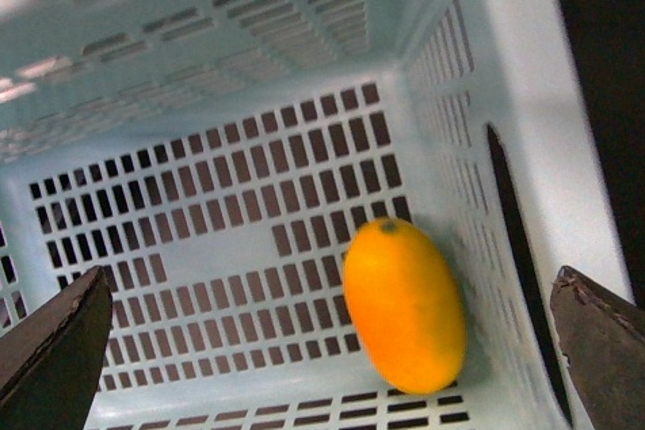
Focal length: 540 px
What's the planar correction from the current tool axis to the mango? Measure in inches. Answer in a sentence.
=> Move the gripper 3 in to the right and 6 in down.
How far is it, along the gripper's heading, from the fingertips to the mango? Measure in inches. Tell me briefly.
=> 6 in forward.
